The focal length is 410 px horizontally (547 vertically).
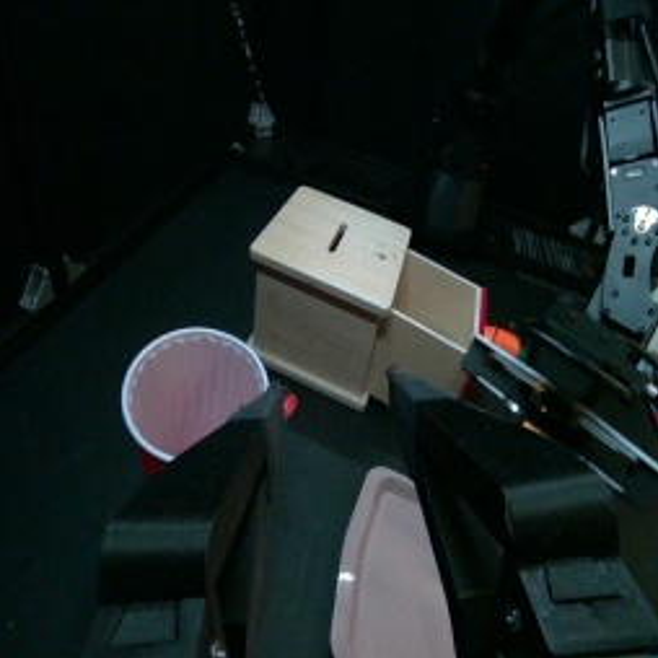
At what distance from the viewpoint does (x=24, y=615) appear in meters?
0.300

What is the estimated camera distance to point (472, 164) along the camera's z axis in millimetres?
676

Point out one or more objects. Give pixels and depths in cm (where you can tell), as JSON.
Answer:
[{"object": "wooden box", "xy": [358, 299], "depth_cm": 41.1}, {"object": "red cup", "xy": [198, 402]}]

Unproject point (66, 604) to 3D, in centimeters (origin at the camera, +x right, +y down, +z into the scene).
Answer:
(-20.1, 15.8, 30.7)

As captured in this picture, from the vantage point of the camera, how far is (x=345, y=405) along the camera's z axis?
0.479m

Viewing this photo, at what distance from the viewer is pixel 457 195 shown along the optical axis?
0.697 m

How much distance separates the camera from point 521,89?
83.8 centimetres

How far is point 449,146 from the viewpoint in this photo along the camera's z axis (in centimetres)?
67.5

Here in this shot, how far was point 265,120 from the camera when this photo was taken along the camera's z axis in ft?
2.944

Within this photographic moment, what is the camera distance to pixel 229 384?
328 mm
